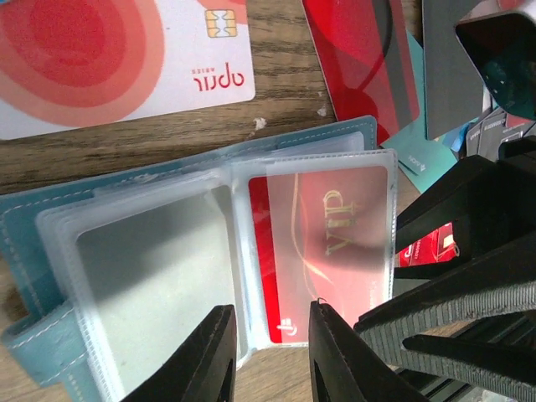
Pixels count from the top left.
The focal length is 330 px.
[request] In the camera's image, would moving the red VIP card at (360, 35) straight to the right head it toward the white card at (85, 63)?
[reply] No
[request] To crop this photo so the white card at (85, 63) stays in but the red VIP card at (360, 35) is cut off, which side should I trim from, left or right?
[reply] Right
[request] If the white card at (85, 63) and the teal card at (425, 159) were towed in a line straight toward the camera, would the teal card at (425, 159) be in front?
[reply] No
